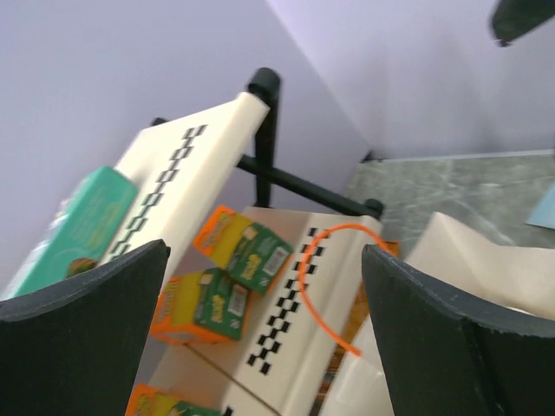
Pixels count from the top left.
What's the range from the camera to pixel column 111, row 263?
approximately 11.3 cm
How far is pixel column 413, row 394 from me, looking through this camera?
approximately 9.3 cm
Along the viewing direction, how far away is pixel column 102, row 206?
approximately 30.3 cm
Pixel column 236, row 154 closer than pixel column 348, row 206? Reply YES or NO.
YES
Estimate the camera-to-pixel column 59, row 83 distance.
approximately 41.4 cm
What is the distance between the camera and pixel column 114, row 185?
approximately 31.5 cm
